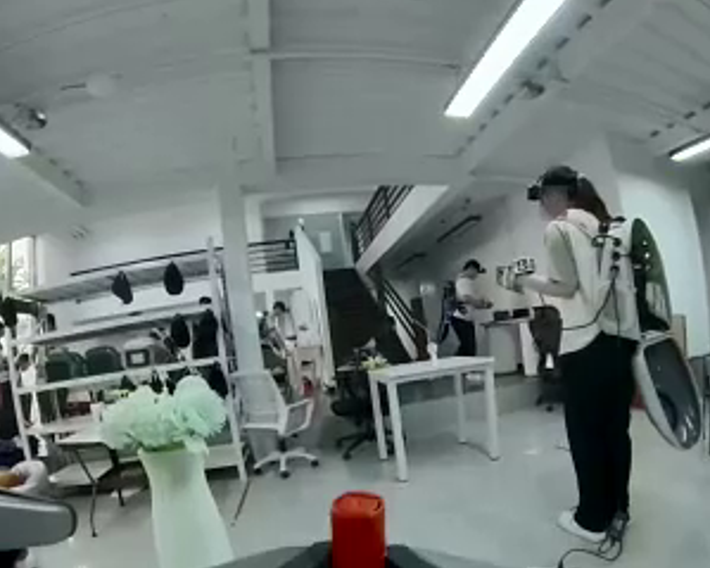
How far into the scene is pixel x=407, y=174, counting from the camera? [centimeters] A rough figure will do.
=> Roughly 378 cm.
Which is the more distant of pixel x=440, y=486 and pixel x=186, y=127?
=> Pixel x=186, y=127.
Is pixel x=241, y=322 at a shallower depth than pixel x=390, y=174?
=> Yep.
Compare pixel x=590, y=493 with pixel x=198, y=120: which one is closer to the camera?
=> Pixel x=590, y=493.
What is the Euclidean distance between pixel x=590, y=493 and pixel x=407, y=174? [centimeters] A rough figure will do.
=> Roughly 330 cm.
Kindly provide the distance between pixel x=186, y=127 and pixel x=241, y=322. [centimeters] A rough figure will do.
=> Roughly 169 cm.
